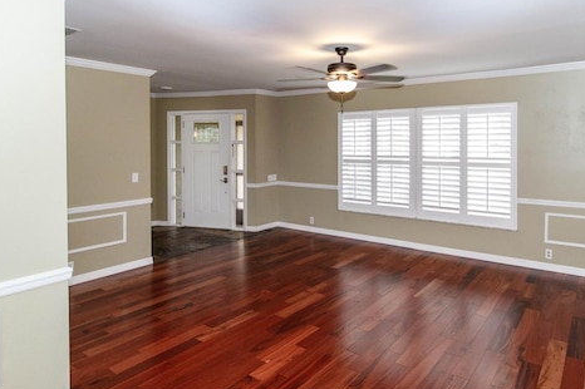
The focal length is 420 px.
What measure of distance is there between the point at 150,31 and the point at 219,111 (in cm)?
388

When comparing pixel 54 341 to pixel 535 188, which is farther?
pixel 535 188

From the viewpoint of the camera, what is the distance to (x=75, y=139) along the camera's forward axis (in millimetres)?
4873

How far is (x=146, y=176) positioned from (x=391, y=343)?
380cm

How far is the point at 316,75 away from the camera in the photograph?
19.3 ft

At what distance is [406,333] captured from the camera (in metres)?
3.37

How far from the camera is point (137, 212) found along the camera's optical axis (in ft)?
18.1

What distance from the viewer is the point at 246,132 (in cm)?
736

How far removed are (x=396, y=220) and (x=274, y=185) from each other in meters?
2.43

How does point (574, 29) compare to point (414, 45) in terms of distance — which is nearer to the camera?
point (574, 29)

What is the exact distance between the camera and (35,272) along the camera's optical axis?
7.73 feet

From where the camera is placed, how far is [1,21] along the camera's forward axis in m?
2.19

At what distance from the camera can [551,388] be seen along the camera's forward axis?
250 centimetres

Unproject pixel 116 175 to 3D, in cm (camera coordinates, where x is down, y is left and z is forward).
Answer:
(-23, 206, 526)

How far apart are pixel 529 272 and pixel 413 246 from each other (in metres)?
1.65

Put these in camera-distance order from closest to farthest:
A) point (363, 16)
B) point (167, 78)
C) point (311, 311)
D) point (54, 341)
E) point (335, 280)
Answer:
point (54, 341) → point (363, 16) → point (311, 311) → point (335, 280) → point (167, 78)

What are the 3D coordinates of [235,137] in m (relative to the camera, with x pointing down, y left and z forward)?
(-0.99, 0.97, 7.55)

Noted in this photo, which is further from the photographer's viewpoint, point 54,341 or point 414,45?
point 414,45

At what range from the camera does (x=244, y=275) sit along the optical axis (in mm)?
5057

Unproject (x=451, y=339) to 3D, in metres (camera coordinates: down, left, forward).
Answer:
(1.14, -1.25, 3.22)

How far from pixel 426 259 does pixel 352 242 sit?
4.42 ft

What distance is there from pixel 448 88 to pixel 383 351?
12.7 ft

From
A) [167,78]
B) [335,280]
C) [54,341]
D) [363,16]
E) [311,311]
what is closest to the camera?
[54,341]
